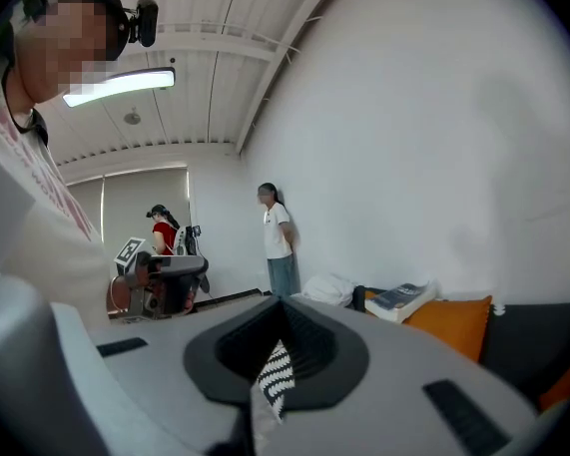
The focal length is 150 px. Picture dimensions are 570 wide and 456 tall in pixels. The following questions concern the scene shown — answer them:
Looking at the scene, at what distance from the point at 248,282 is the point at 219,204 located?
1.216 m

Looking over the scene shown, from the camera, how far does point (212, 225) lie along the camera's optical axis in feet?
6.434

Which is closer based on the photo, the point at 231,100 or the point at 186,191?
the point at 231,100

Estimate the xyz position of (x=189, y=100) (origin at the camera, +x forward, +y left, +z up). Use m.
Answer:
(1.239, 1.117, 1.492)

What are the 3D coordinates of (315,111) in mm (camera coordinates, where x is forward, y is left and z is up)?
(913, -230, 843)

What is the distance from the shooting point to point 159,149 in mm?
1705

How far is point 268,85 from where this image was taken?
3.975 feet

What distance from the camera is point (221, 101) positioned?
1410mm

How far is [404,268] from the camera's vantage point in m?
0.586

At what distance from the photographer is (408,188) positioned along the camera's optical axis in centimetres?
53.9

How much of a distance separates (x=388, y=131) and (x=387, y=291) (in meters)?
0.729

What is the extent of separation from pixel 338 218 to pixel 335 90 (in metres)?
0.838

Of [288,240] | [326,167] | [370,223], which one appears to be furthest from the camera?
[288,240]

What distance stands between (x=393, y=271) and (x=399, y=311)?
0.289 metres

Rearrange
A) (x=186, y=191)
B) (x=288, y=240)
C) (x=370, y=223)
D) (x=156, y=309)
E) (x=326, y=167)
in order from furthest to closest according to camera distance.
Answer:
(x=186, y=191)
(x=288, y=240)
(x=326, y=167)
(x=370, y=223)
(x=156, y=309)

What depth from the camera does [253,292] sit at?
6.823ft

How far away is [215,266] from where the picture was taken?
6.262ft

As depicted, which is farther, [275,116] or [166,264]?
[275,116]

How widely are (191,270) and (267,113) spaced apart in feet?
6.360

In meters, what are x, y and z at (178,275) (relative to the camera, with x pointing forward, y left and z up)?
(0.214, 0.177, -0.081)

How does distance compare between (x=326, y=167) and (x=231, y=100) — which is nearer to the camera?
(x=326, y=167)

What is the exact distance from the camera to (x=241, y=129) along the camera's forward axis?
1.997m

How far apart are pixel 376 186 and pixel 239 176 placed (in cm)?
206.1
